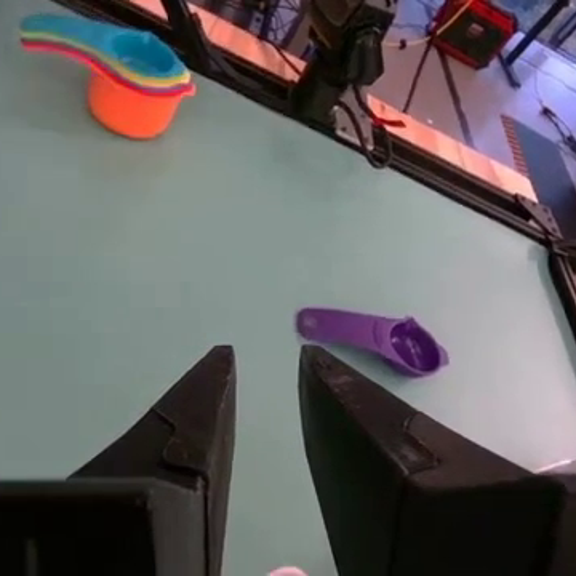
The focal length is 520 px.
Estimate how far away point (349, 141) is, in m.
0.622
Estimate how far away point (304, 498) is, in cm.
33.7
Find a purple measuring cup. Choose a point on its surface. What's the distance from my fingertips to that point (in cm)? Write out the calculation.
Where the fingertips would meet: at (281, 372), depth ≈ 10.9 cm
Purple measuring cup: at (394, 336), depth ≈ 44.3 cm
Forward = object depth - fingertip depth = 44.3 - 10.9 = 33.4 cm
Right of the fingertips ≈ 12.9 cm
Down from the fingertips ≈ 2.6 cm
Total distance = sqrt(forward^2 + right^2 + down^2) = sqrt(33.4^2 + 12.9^2 + 2.6^2) = 35.9 cm
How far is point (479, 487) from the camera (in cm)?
4.6
